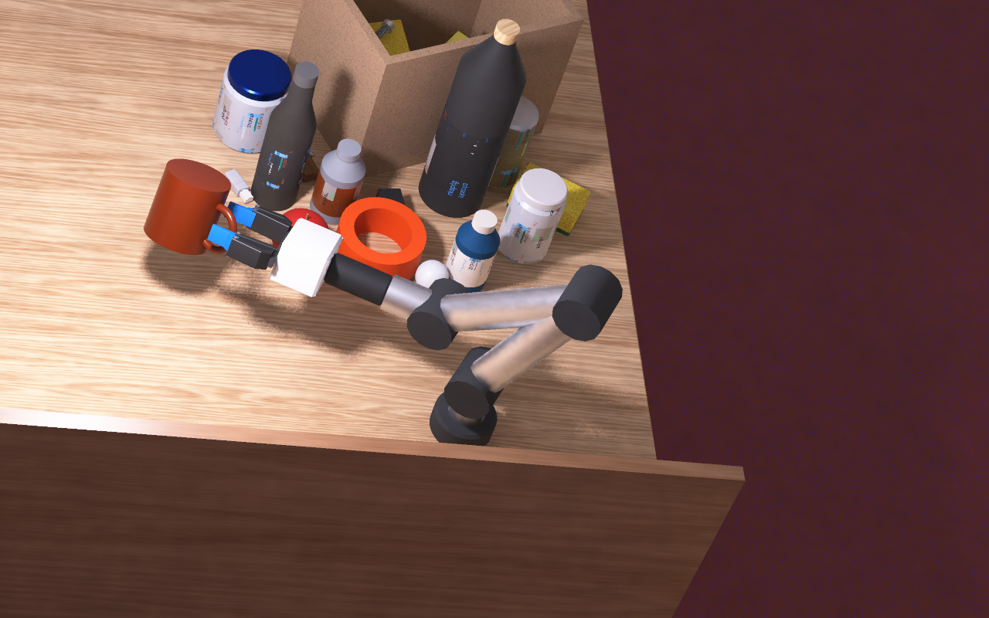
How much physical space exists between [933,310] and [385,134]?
4.578 feet

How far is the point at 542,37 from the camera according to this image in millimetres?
3472

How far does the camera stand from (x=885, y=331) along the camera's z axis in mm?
4458

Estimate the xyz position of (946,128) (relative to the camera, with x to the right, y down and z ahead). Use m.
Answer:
(0.818, -0.326, 4.821)

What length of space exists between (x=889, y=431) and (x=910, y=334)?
0.223 meters

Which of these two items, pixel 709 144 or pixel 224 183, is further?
pixel 709 144

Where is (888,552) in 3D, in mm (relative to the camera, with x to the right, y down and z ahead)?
(615, 380, 4156)

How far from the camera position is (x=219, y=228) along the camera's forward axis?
3.183 m

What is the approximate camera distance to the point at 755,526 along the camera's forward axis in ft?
13.529

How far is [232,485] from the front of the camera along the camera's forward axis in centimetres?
296.3

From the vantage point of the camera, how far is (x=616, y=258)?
3.537 metres

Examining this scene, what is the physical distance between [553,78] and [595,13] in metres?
1.249

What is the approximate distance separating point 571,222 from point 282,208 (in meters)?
0.384

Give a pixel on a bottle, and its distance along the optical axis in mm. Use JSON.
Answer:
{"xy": [338, 181], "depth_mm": 3389}

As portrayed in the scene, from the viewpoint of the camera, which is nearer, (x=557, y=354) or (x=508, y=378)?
(x=508, y=378)

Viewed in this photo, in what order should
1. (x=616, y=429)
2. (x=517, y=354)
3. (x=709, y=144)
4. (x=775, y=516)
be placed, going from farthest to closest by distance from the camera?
(x=709, y=144), (x=775, y=516), (x=616, y=429), (x=517, y=354)

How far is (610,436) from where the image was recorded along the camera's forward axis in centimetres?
333.9

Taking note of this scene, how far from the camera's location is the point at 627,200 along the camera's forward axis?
4.506m
